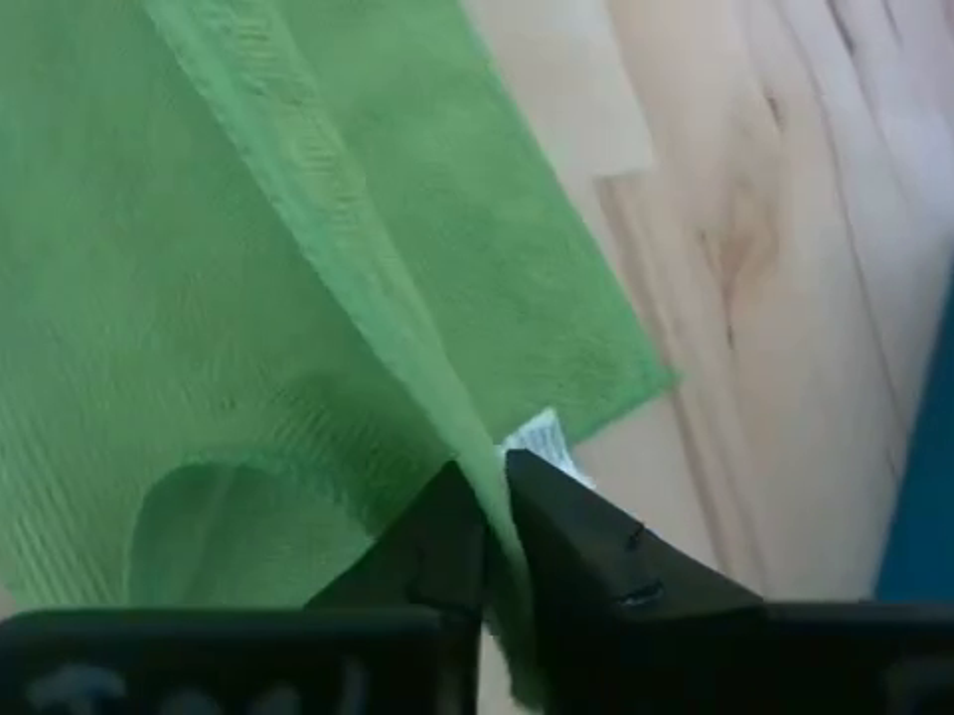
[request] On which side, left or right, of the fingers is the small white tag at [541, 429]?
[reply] right
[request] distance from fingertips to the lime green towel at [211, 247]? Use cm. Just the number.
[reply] 8.0
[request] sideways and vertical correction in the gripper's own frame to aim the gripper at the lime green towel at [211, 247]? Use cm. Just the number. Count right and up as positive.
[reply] (-5.9, 2.9)
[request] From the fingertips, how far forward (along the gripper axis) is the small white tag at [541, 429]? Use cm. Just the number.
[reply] 4.4
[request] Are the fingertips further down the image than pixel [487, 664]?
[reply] no
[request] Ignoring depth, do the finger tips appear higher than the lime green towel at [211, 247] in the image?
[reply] no
